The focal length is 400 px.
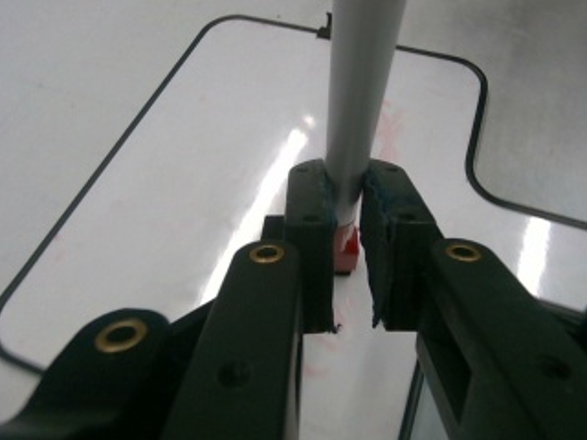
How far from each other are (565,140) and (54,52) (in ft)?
0.924

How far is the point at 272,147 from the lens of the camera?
18.6 centimetres

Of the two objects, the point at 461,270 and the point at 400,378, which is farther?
the point at 400,378

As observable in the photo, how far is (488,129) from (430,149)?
0.112 ft

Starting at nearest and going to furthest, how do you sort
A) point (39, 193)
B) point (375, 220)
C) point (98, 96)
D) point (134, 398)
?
point (134, 398) < point (375, 220) < point (39, 193) < point (98, 96)

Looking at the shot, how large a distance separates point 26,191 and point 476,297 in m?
0.202

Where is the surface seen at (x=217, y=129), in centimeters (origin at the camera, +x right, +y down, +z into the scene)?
(-3.6, -4.4, 19.5)

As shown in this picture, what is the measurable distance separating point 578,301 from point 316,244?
11.9 cm

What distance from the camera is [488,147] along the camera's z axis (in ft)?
0.584

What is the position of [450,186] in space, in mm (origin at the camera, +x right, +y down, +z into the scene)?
(68, -15, 166)

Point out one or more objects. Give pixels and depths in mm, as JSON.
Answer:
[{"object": "grey-barrelled marker", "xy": [360, 90], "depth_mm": 76}]

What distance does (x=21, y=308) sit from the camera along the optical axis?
0.525 feet

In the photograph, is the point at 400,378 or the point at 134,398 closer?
the point at 134,398

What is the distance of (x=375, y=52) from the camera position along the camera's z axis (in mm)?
69

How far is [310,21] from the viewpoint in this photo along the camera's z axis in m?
0.235

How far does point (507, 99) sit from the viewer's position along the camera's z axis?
19.1cm

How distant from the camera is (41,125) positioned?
212 millimetres

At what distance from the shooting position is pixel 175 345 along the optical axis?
63 millimetres
